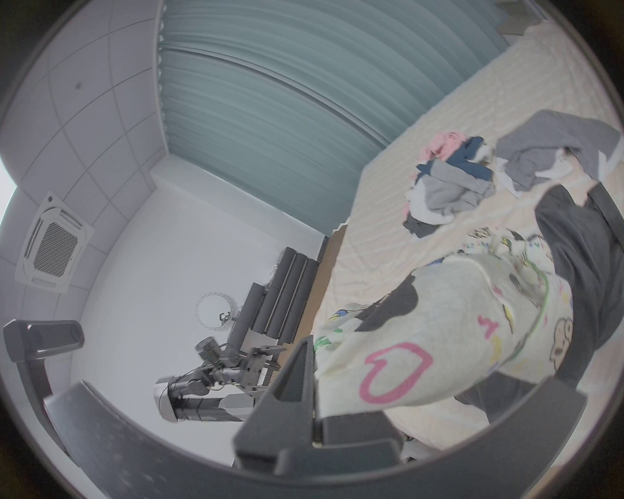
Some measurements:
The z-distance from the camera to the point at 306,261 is 2.4 m.
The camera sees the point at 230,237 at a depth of 2.4 m.
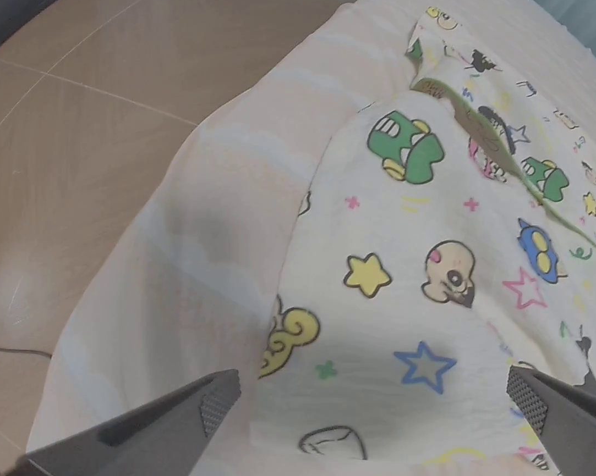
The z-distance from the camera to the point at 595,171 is 0.2 m.
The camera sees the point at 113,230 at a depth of 0.6 m.
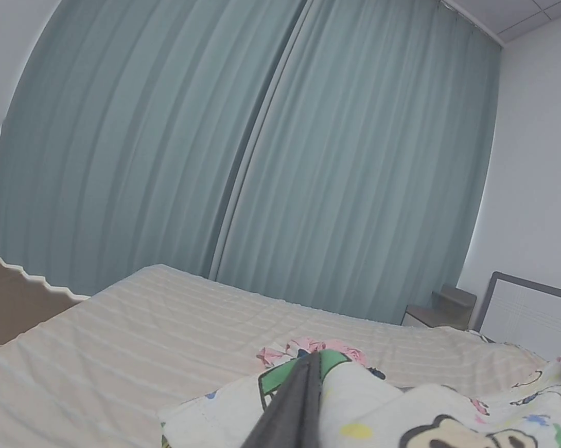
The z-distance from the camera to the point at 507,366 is 0.8 m.
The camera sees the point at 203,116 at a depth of 1.4 m.
